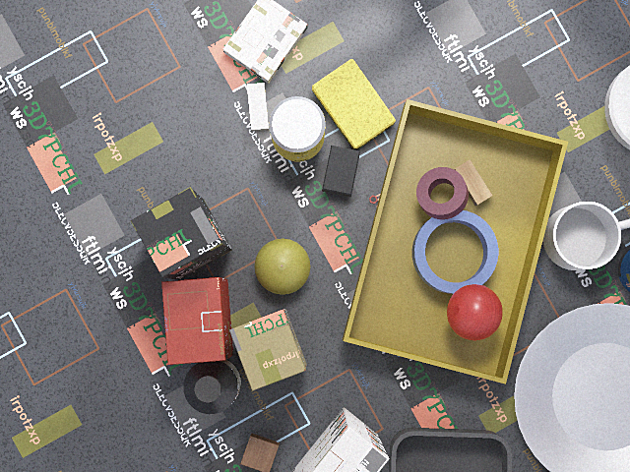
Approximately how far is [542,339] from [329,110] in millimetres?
386

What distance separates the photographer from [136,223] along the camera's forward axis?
5.369ft

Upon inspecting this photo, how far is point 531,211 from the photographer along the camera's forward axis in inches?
72.48

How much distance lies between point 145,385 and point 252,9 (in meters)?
0.485

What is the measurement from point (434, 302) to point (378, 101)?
258 mm

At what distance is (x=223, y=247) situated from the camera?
1709mm

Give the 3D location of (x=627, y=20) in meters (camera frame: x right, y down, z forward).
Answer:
(0.392, -0.271, 1.855)

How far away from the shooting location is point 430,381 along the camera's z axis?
1.835 meters

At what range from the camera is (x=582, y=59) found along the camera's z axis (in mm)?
1853

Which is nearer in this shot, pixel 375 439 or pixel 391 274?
pixel 375 439

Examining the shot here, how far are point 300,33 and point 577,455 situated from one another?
0.623m

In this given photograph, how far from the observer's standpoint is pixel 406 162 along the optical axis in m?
1.844

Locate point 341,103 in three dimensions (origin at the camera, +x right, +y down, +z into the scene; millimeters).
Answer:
(32, -163, 1820)

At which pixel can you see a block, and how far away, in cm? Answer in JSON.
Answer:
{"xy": [473, 183], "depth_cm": 181.5}

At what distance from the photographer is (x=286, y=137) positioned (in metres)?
1.726

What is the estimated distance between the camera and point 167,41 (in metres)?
1.853

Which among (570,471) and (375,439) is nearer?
(375,439)
